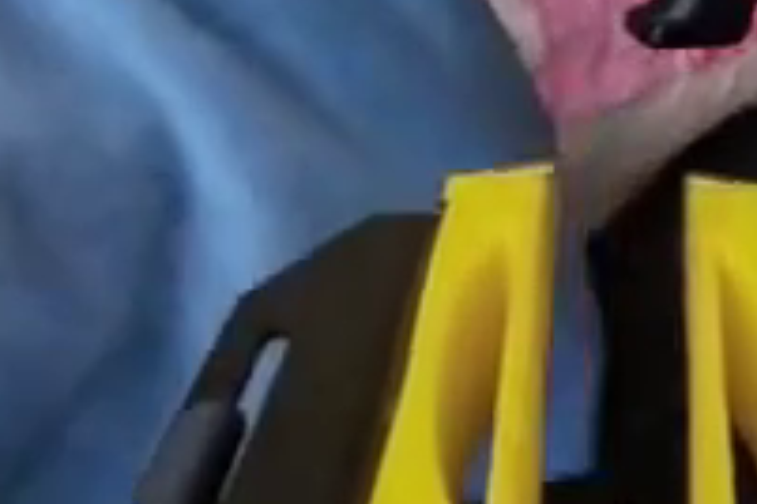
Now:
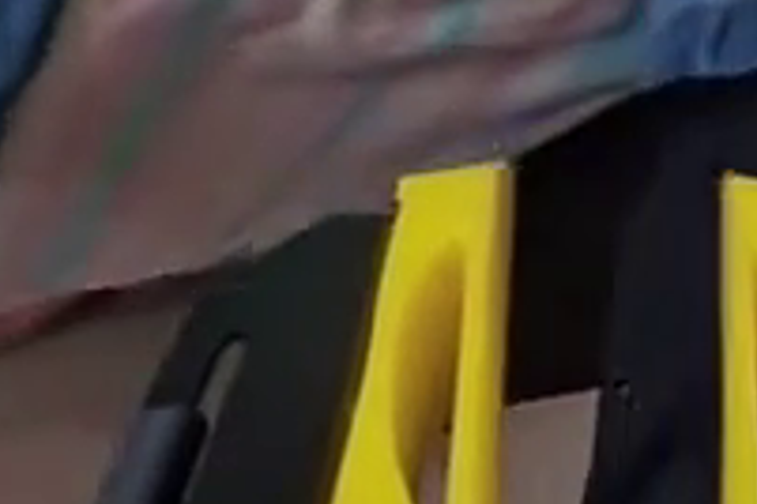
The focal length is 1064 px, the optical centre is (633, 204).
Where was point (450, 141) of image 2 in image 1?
hidden
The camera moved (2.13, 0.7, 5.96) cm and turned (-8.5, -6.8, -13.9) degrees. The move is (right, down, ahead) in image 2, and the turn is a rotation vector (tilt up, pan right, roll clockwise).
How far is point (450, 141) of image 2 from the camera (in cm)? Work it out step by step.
Same point in image 1: hidden, so can't triangulate
Depth by eye ≈ 39.9 cm
